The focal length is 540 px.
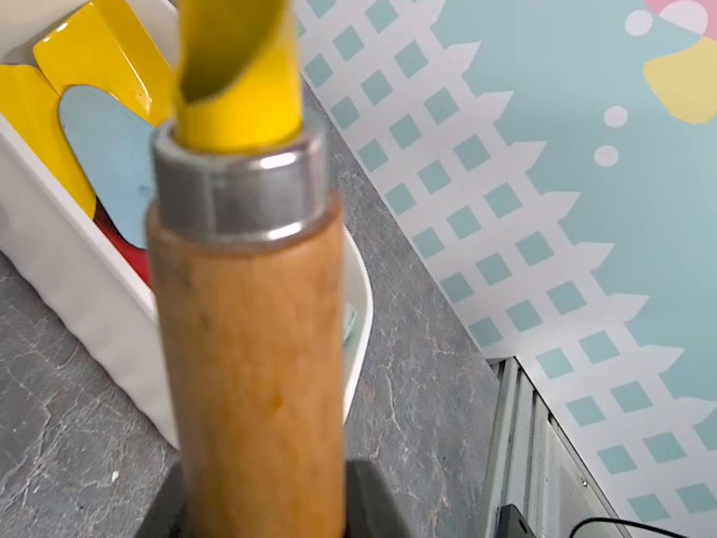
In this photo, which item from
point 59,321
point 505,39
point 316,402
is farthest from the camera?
point 505,39

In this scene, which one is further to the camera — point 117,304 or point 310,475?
point 117,304

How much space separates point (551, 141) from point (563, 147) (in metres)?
0.012

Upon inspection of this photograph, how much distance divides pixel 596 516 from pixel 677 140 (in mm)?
371

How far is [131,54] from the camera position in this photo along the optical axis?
28.6 centimetres

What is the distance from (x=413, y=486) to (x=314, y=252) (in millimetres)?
391

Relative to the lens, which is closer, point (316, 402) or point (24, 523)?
point (316, 402)

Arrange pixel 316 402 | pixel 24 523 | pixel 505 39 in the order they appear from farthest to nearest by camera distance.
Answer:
pixel 505 39, pixel 24 523, pixel 316 402

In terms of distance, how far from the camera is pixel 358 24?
59.7cm

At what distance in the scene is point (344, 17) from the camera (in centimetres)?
59.9

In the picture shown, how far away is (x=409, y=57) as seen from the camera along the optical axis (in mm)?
591

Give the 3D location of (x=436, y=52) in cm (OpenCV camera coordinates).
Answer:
(8.0, -22.2, 57.9)

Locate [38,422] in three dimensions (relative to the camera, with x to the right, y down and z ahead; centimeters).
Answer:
(-13.1, 5.8, 20.9)

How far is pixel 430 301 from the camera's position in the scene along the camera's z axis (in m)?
0.591

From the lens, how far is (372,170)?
0.658m

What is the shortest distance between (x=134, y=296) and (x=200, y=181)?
16.2 cm

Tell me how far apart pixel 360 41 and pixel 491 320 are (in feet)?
1.116

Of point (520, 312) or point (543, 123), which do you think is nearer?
point (543, 123)

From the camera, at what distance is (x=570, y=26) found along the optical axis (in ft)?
1.744

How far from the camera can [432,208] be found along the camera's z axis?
0.648 metres

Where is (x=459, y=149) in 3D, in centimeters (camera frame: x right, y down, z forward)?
(10.6, -12.8, 61.2)

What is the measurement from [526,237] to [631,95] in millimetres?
164

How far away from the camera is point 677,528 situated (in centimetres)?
68.6
